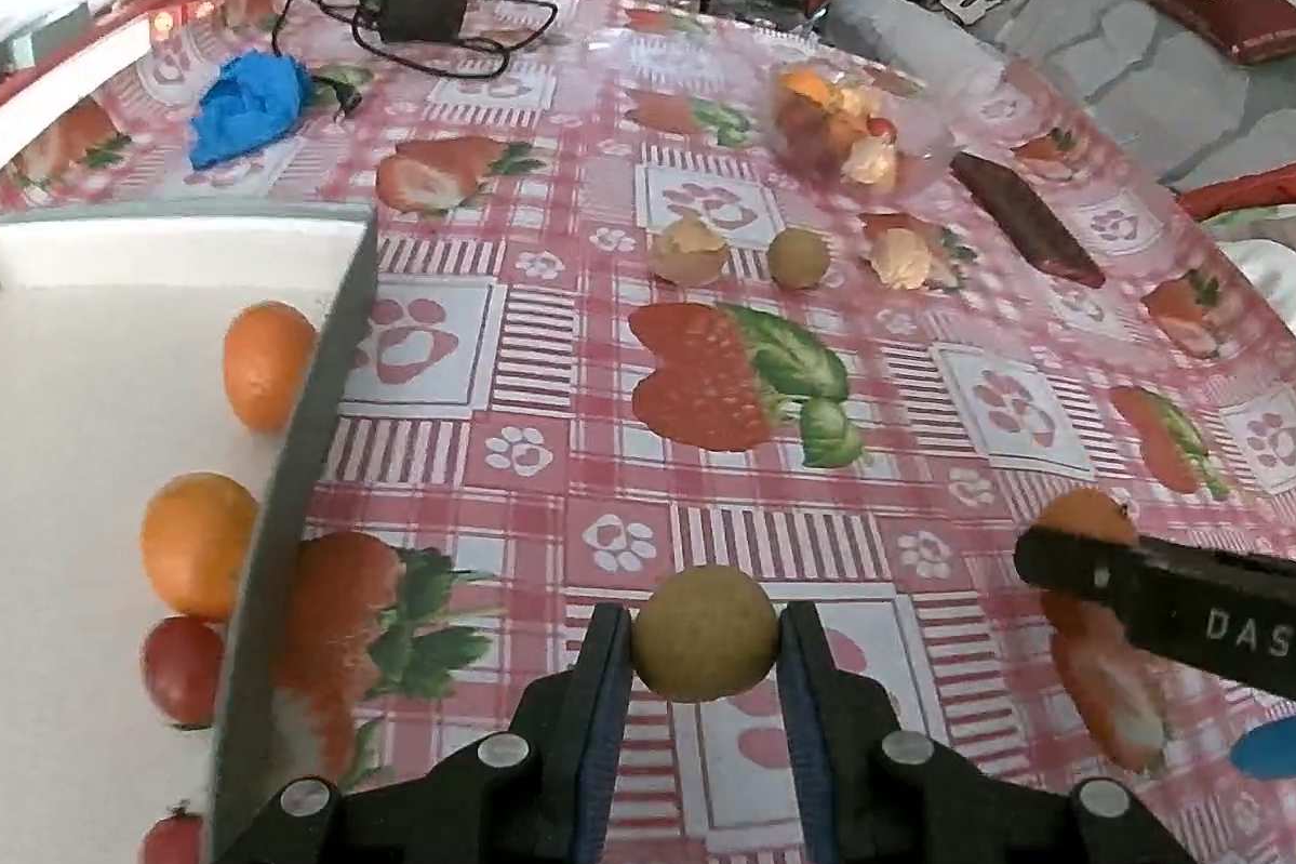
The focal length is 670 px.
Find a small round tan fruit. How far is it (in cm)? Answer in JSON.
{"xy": [708, 624], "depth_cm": 10.8}
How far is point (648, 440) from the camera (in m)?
0.204
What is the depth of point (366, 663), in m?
0.137
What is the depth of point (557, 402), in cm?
20.3
